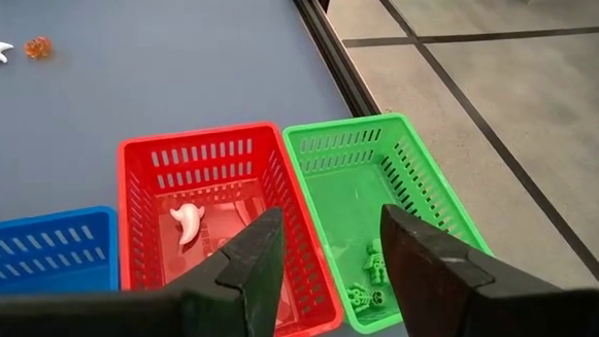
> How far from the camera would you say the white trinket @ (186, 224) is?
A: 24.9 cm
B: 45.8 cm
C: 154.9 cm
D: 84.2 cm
A
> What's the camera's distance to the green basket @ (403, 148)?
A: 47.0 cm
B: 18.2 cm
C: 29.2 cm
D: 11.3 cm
C
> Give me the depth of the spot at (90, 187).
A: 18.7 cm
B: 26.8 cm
B
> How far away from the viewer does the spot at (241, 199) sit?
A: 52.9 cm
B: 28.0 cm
B
